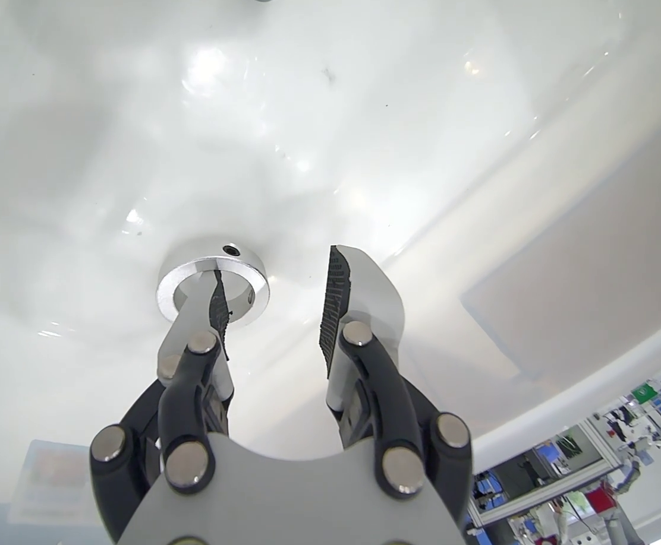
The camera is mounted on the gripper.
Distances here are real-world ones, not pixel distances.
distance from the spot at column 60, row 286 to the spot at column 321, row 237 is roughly twelve centimetres
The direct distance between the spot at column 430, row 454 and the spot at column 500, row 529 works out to three hundred ninety-three centimetres.
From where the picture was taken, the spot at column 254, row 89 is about nine centimetres away.
